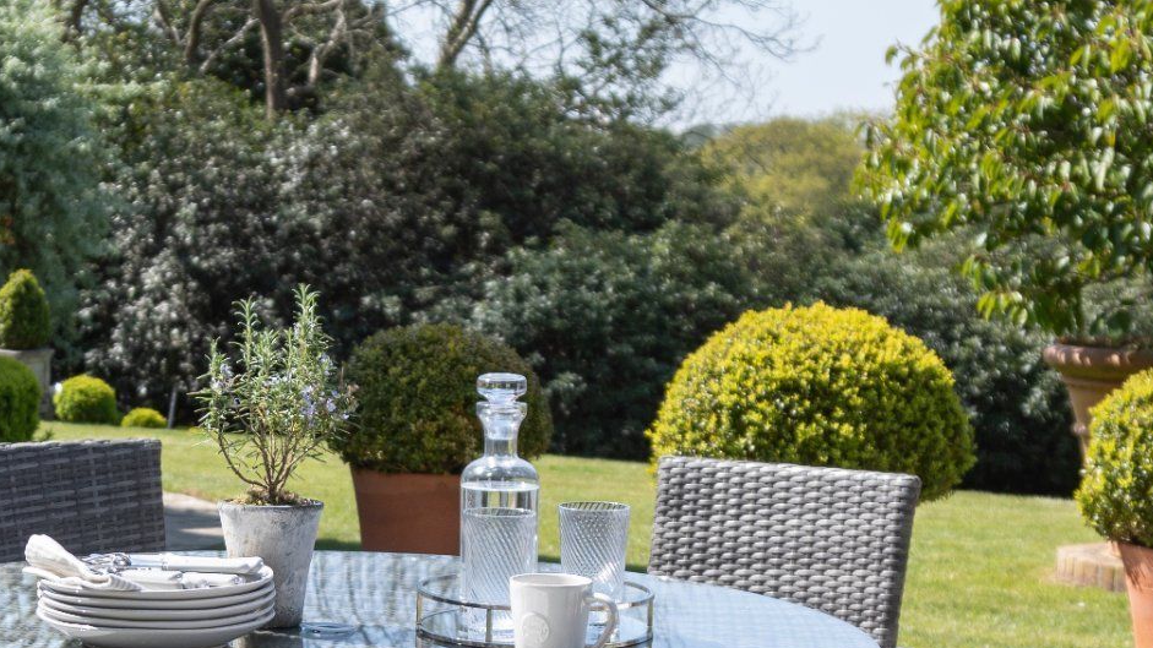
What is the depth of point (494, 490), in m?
3.375
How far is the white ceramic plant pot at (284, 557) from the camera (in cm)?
343.8
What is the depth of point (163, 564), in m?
3.346
